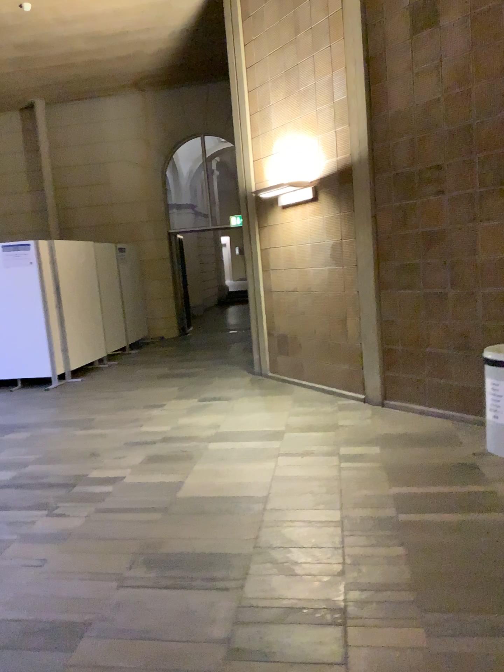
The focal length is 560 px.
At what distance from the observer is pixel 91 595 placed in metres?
2.52

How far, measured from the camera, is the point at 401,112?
15.2ft

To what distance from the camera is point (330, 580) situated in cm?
251

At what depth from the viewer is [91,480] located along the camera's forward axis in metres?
3.89

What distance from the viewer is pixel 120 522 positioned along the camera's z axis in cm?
322

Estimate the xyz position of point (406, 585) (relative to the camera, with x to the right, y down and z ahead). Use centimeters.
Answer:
(68, 112, 242)

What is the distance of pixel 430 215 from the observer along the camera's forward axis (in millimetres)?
4547

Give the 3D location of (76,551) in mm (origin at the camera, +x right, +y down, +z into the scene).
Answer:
(-917, 1169, 2924)

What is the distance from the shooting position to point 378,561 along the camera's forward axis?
2627 mm

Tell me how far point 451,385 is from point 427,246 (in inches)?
46.0

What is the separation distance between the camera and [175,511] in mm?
3309

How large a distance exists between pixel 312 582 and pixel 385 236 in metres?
3.23

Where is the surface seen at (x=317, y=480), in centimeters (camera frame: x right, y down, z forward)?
(44, 99, 363)

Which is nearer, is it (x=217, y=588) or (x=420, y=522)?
(x=217, y=588)

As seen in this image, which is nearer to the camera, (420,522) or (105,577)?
(105,577)

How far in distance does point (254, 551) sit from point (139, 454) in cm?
179

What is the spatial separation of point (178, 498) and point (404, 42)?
3.94 meters

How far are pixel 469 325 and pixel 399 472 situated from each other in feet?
4.81

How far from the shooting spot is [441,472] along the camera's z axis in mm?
3578

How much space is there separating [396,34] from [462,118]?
39.0 inches
